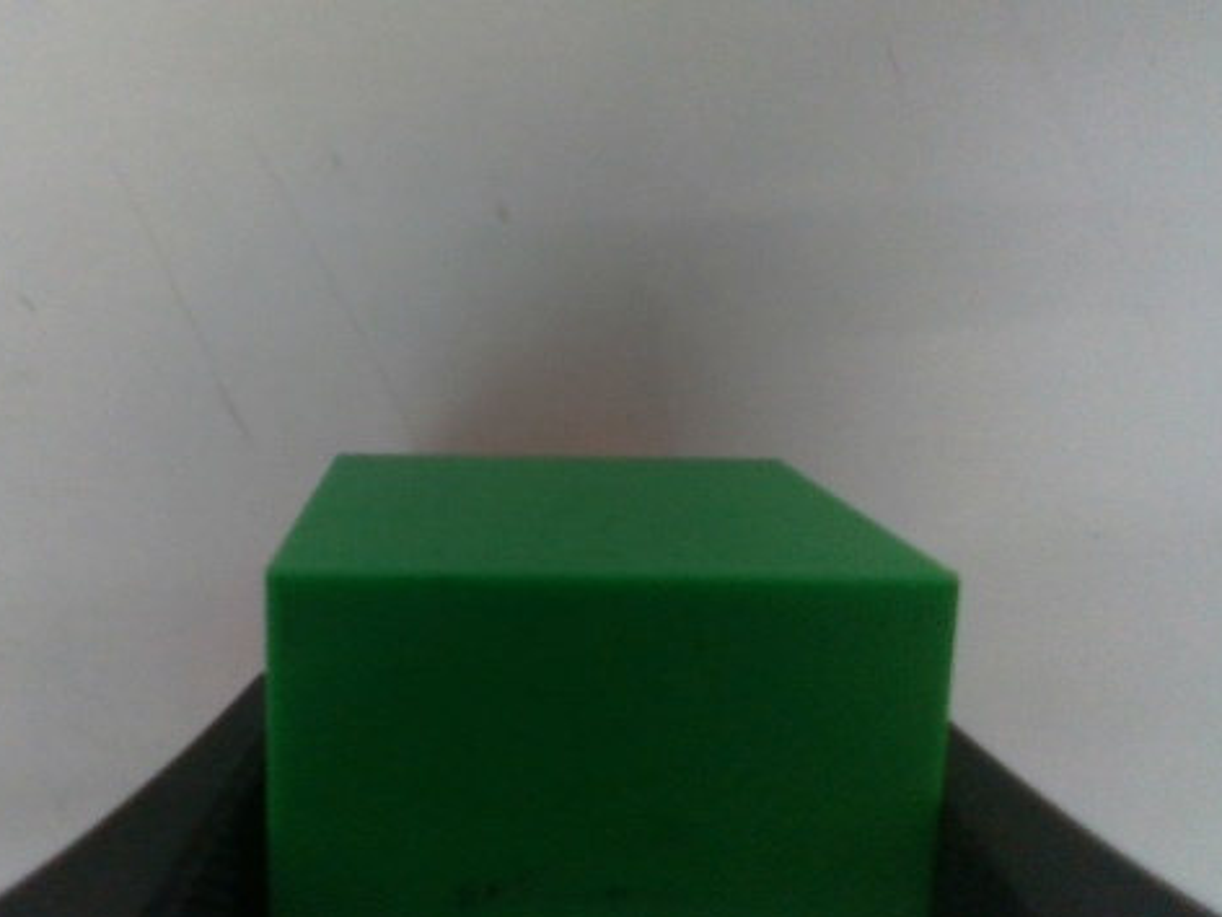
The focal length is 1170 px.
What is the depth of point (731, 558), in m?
0.102
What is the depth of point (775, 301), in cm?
20.4
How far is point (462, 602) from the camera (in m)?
0.093
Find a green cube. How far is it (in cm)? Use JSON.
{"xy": [609, 687], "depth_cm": 9.4}
